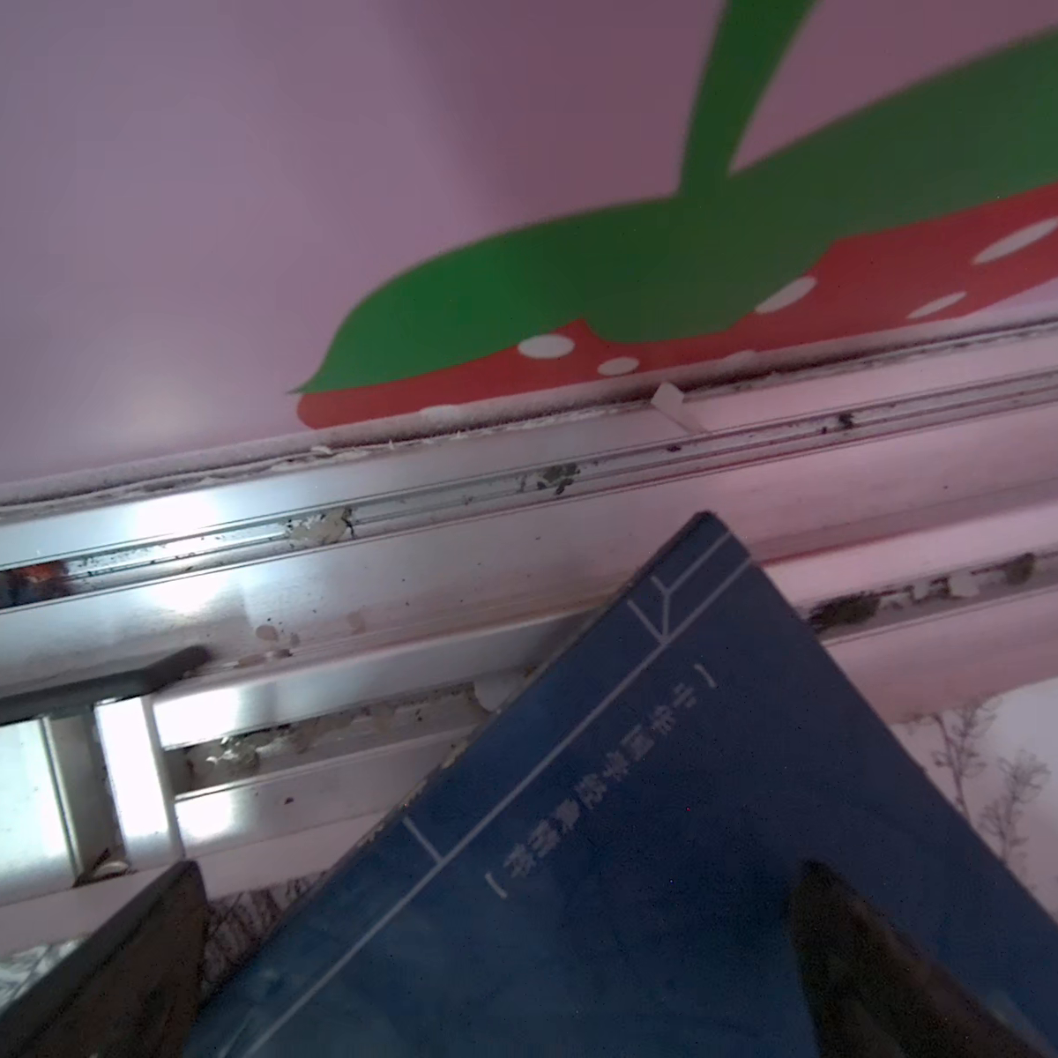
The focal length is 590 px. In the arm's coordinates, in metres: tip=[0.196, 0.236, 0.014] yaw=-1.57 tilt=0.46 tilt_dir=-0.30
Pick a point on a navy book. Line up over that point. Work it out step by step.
Navy book: pixel (560, 905)
Going straight down, the gripper lands at: (498, 899)
Gap right in the picture ≈ 0.010 m
Gap up in the picture ≈ 0.000 m
Picture right, in the arm's axes = (cos(yaw), sin(yaw)) = (cos(-1.57), sin(-1.57)) = (0.001, -1.000)
Picture up, in the arm's axes = (-sin(yaw), cos(yaw)) = (1.000, 0.001)
Move = gap right × picture right + gap up × picture up = 0.010 × (0.001, -1.000) + 0.000 × (1.000, 0.001) = (0.000, -0.010) m
Goal = tip + move = (0.196, 0.236) + (0.000, -0.010) = (0.196, 0.226) m
Length of the move = √(0.000² + (-0.010)²) = 0.010 m
Lined up before moving (within 0.02 m)? 0.010 < 0.02, so yes
